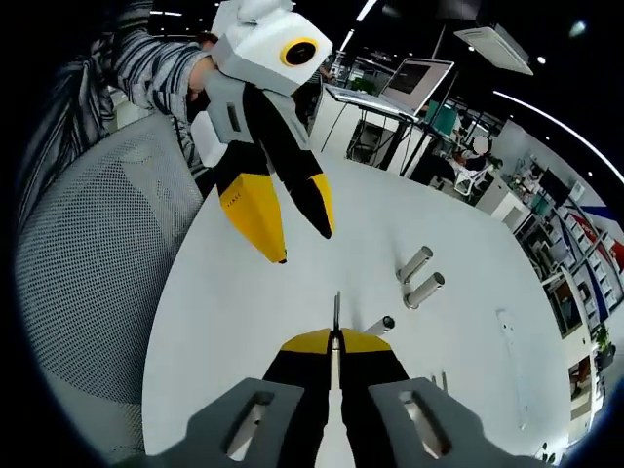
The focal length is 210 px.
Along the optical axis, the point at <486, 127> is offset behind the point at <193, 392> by 334 centimeters.
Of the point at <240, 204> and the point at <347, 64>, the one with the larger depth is the point at <347, 64>.
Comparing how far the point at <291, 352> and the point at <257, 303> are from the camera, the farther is the point at <257, 303>.
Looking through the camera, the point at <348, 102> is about 46 centimeters away.
